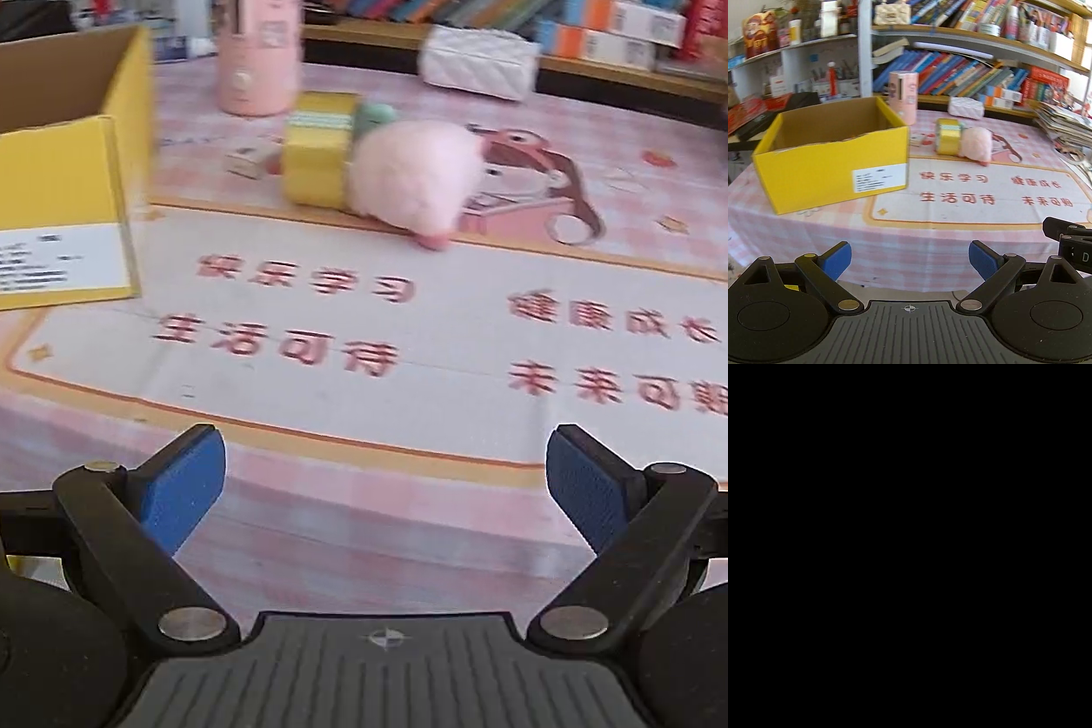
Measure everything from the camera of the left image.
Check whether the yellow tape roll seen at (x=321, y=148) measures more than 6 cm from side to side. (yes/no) No.
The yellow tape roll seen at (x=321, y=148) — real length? 7.8 cm.
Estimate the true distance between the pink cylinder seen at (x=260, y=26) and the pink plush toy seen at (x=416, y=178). 26.3 cm.
